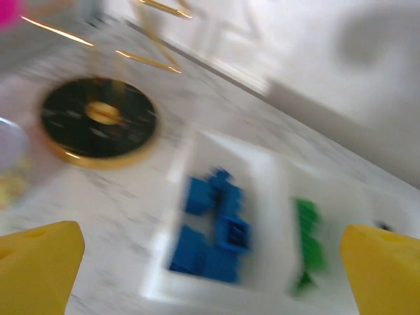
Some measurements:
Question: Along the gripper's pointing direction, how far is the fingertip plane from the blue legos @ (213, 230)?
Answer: 155 mm

